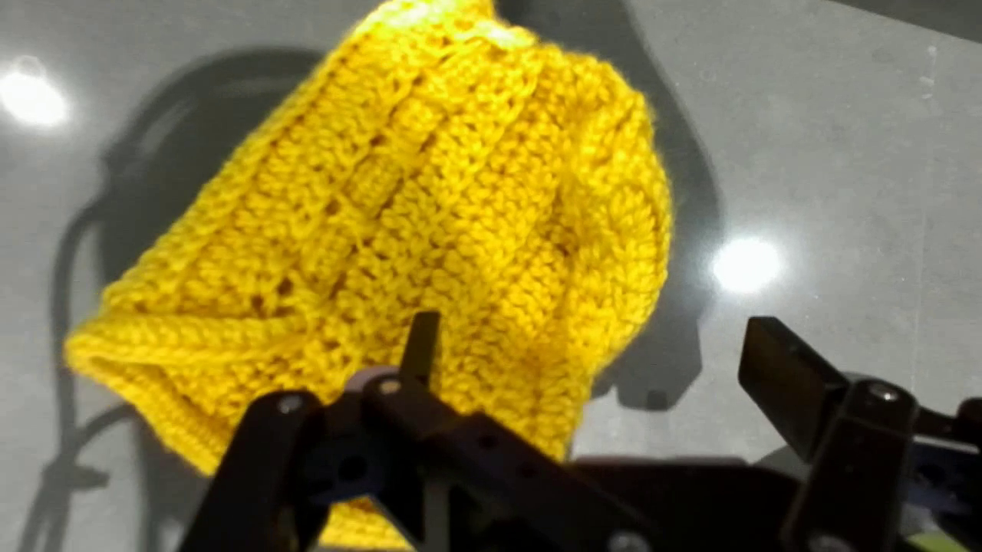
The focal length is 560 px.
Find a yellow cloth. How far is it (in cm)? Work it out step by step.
Pixel: (445, 185)
Edges: (252, 133), (571, 431)
Size in the image = sqrt((571 - 252)**2 + (431 - 133)**2) = 437 px
Actual size ~ 13.6 cm
Distance = focal length * actual size / size in the image = 560 * 13.6 / 437 = 17.4 cm
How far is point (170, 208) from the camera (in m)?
0.214
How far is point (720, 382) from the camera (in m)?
0.237
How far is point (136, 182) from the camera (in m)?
0.213
